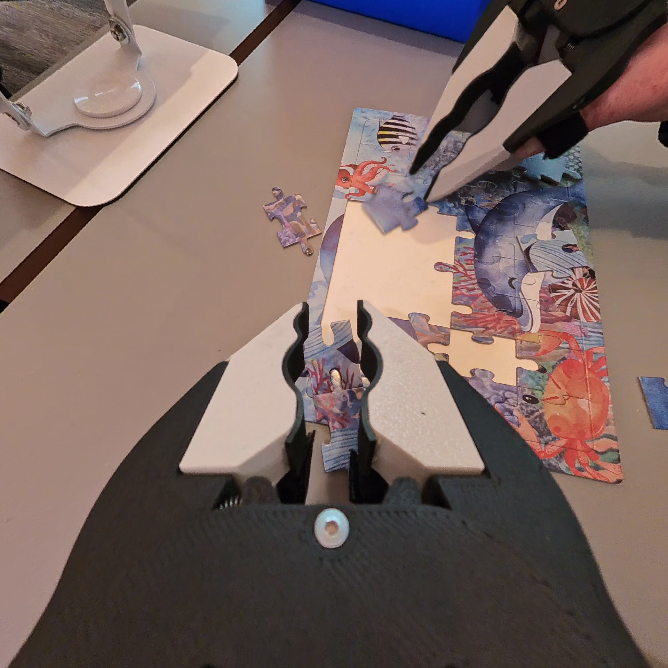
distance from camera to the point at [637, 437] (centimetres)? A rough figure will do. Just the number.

18

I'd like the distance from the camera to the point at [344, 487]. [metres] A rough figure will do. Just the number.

0.17

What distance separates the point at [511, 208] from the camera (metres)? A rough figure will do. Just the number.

0.24

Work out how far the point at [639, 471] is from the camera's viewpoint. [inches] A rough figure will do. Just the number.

7

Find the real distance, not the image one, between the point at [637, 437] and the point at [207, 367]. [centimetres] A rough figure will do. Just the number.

29

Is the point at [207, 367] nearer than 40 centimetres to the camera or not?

Yes.

